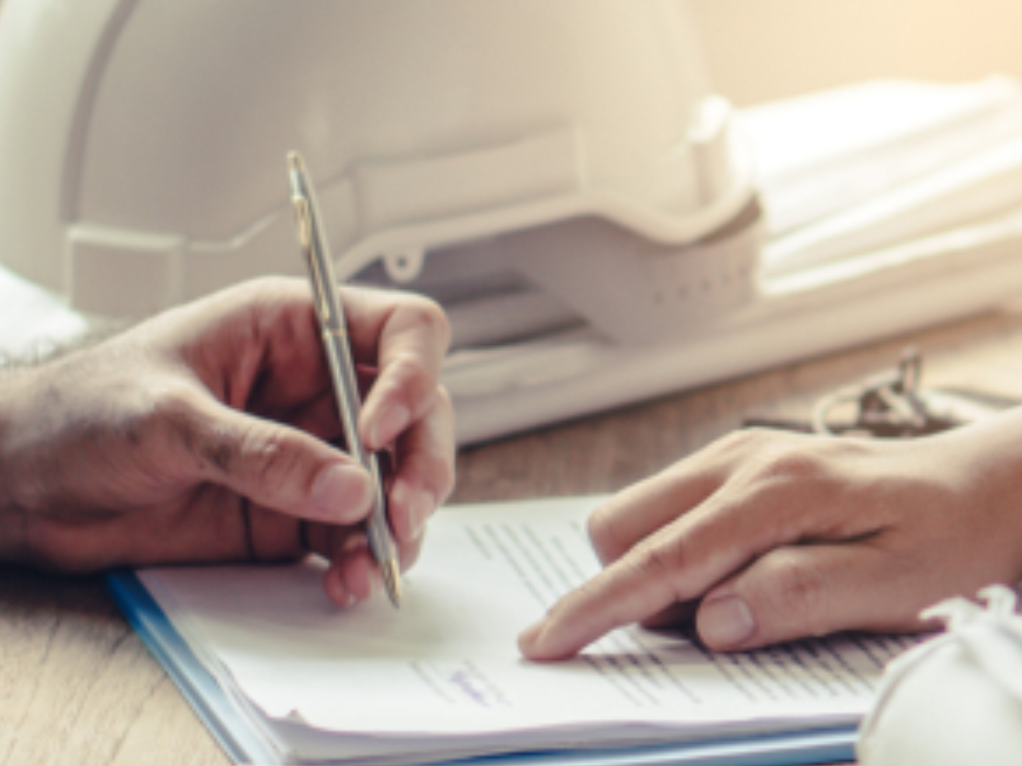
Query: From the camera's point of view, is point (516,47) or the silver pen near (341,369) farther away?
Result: Point (516,47)
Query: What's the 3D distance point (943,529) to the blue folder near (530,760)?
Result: 162 millimetres
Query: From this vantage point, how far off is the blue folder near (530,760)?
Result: 668 millimetres
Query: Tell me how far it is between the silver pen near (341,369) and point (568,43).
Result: 220 millimetres
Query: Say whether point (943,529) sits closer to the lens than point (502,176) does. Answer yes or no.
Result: Yes
